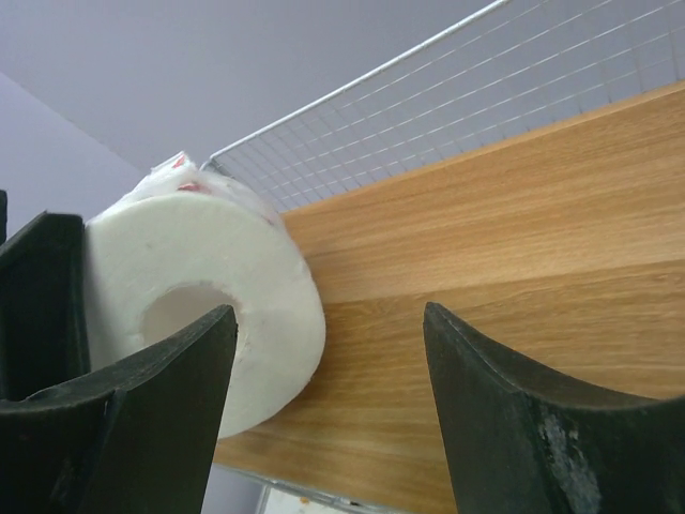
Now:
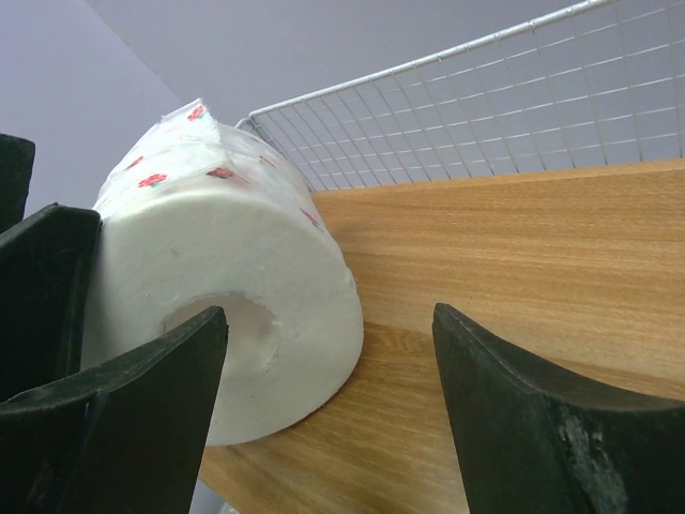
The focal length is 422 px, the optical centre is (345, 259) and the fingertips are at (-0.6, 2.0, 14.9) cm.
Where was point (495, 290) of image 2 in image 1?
[442, 249]
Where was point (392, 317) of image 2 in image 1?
[368, 292]
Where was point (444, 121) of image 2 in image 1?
[393, 123]
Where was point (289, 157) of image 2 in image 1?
[251, 188]
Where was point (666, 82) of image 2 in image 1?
[555, 58]
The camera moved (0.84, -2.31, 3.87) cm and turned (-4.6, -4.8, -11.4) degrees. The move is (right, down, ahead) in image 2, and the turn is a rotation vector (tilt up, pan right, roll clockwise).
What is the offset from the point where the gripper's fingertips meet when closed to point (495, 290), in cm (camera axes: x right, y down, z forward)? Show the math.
Same point in image 1: (442, 249)
Lens distortion: small
Corrected for the turn = (442, 249) rotated by (4.6, 4.8, 11.4) degrees = (484, 238)
Shift in y = 238 - 290 = -52 px
Pixels from centre = 238 - 259 = -21 px
Depth = (focal length * move down - pixels from centre * move ahead) / shift = (422 * (-2.31) - (-21) * 3.87) / (-52) = (-974.82 - (-81.27)) / (-52) = -893.55 / (-52) = 17.2 cm
Right of the camera = (x - centre x) * depth / focal length = (495 - 345) * 17.2 / 422 = 6.1 cm
Down from the camera = (y - centre y) * depth / focal length = (290 - 259) * 17.2 / 422 = 1.3 cm
Offset = (right, down, depth) - fingertips = (6.1, 1.3, 17.2) - (-0.6, 2.0, 14.9) = (6.7, -0.7, 2.3) cm
If I closed now, would that point be between the fingertips? no
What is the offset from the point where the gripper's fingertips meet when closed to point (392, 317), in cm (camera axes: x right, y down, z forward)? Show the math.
Same point in image 1: (368, 292)
Lens distortion: small
Corrected for the turn = (368, 292) rotated by (4.6, 4.8, 11.4) degrees = (400, 266)
Shift in y = 266 - 317 = -51 px
Pixels from centre = 266 - 259 = 7 px
Depth = (focal length * move down - pixels from centre * move ahead) / shift = (422 * (-2.31) - 7 * 3.87) / (-51) = (-974.82 - 27.09) / (-51) = -1001.91 / (-51) = 19.6 cm
Right of the camera = (x - centre x) * depth / focal length = (392 - 345) * 19.6 / 422 = 2.2 cm
Down from the camera = (y - centre y) * depth / focal length = (317 - 259) * 19.6 / 422 = 2.7 cm
Offset = (right, down, depth) - fingertips = (2.2, 2.7, 19.6) - (-0.6, 2.0, 14.9) = (2.8, 0.7, 4.7) cm
If I closed now, would that point be between the fingertips? no
